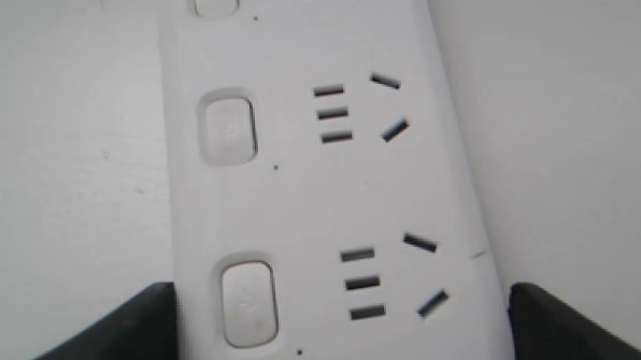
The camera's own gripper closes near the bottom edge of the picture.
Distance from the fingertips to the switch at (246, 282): 1.1 inches.
